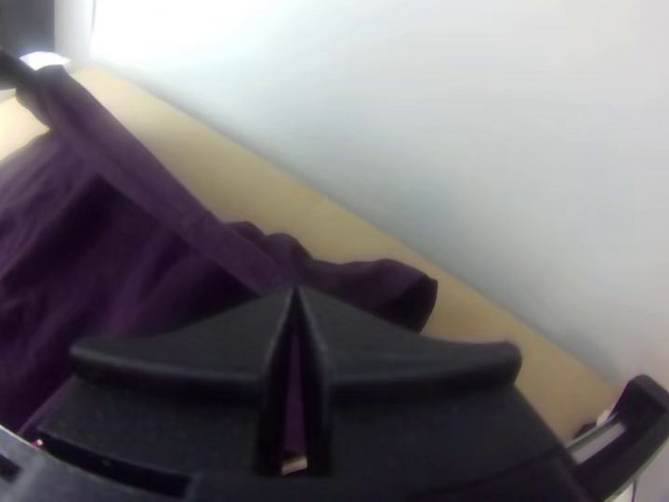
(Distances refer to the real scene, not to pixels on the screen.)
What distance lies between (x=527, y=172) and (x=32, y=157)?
619mm

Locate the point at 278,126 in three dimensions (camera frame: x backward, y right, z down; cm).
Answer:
(-47.8, -8.8, -19.8)

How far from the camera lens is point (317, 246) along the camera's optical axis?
326mm

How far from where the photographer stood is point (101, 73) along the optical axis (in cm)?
44.0

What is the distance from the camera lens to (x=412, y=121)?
38.0cm

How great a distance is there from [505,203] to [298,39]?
0.365m

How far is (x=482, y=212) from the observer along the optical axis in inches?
15.66

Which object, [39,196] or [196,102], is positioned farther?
[196,102]

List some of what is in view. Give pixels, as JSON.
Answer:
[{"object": "t-shirt", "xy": [37, 270]}]

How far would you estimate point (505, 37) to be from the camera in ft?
0.873

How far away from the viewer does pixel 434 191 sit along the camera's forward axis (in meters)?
0.416

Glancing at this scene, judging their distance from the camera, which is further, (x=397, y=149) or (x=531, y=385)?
(x=397, y=149)

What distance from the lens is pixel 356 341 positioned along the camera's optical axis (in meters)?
0.054

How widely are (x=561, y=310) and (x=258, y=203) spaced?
474 millimetres

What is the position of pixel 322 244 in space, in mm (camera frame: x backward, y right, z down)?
(-331, -12, -7)

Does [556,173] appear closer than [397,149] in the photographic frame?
Yes

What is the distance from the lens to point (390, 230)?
0.479 meters

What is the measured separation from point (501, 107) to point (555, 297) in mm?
289
